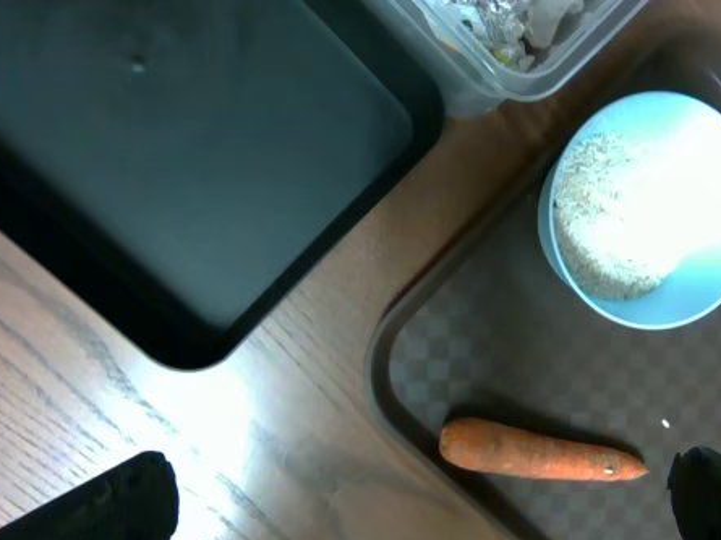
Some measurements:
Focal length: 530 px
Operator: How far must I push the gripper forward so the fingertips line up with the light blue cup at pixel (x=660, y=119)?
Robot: 0.224 m.
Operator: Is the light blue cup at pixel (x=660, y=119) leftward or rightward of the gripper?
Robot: Right.
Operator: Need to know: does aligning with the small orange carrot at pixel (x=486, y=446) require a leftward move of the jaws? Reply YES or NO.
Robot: NO.
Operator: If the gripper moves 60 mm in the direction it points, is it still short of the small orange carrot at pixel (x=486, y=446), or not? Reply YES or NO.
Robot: YES.
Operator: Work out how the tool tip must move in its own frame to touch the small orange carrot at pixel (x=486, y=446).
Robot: Right 0.036 m / down 0.127 m / forward 0.147 m.
